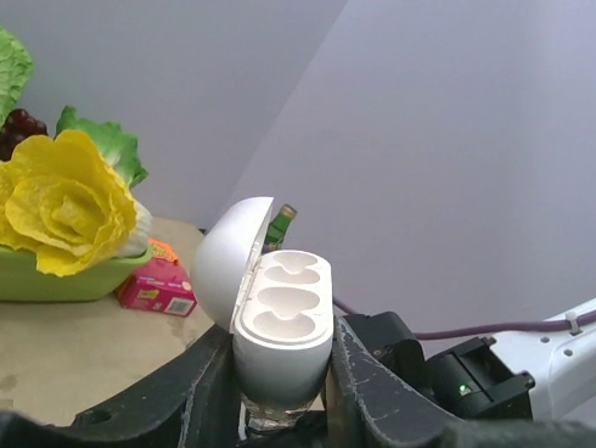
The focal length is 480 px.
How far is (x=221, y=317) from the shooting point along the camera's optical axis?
111 millimetres

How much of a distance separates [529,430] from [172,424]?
5.1 centimetres

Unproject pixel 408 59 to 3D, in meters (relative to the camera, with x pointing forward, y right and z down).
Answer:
(0.878, 0.202, -0.301)

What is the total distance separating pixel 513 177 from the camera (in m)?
0.751

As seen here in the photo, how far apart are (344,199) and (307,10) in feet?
1.166

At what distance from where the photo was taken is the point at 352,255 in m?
0.885

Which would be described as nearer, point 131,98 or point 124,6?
point 124,6

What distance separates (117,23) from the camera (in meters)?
0.672

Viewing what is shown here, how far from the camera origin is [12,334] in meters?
0.458

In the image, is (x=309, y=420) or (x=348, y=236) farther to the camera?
(x=348, y=236)

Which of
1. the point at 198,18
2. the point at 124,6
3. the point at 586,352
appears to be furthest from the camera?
the point at 198,18

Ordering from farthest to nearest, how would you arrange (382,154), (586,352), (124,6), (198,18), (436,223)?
(382,154)
(436,223)
(198,18)
(124,6)
(586,352)

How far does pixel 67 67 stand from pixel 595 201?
2.534 feet

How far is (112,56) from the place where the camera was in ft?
2.280

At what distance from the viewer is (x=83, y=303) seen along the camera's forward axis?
56.4 centimetres

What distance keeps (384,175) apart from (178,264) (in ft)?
1.322

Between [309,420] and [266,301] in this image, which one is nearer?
[266,301]

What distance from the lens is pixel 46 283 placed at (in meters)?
0.496

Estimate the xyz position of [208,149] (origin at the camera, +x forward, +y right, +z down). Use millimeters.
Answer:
(936, -173, -144)

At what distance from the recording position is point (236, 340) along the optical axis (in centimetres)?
11.0

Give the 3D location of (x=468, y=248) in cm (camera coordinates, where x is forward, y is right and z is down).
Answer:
(77.3, 28.2, 4.1)

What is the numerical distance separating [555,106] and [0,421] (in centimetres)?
83.6

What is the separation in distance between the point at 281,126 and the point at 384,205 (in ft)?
0.980
